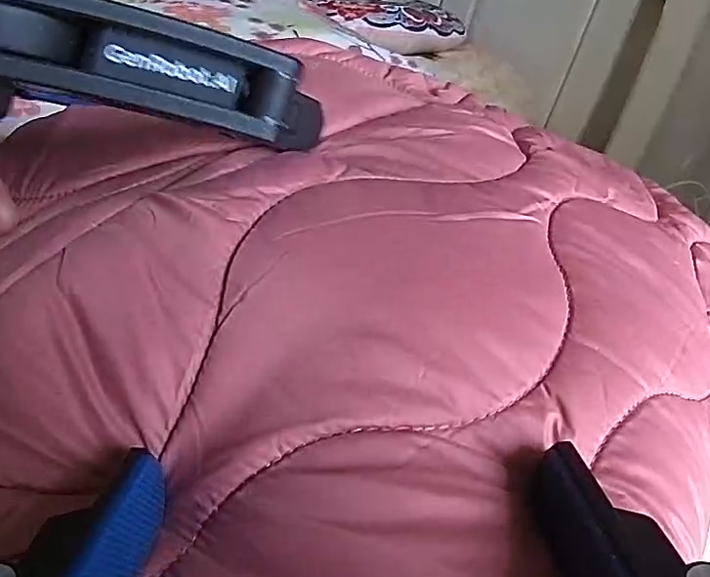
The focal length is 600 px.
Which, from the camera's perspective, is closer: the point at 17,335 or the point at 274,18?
the point at 17,335

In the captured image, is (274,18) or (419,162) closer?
(419,162)

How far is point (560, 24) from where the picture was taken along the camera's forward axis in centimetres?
101.2

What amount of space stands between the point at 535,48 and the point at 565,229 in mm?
1040

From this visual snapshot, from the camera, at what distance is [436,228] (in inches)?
5.86

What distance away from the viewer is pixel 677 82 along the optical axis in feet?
2.975

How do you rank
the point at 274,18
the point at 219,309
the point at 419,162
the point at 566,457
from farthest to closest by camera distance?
the point at 274,18 → the point at 419,162 → the point at 219,309 → the point at 566,457

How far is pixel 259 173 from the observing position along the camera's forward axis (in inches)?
6.00

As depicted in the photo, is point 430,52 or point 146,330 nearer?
point 146,330

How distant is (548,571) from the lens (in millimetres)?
96

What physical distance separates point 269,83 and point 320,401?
74mm

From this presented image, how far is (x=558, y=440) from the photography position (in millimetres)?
118

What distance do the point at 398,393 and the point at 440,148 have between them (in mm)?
90

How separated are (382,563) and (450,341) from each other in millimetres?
49

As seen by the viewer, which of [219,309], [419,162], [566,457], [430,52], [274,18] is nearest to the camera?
[566,457]

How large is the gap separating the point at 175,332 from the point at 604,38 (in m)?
1.086

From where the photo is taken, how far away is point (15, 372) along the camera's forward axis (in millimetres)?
109

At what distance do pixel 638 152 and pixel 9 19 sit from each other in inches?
42.58

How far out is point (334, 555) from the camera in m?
0.096

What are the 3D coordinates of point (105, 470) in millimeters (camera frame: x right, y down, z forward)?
(-48, 35, 105)

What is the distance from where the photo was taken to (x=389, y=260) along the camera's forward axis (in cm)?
13.8

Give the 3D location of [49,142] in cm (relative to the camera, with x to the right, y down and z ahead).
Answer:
(-8.7, -4.3, 15.4)

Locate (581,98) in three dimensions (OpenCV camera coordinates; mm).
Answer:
(423, -358, 1034)
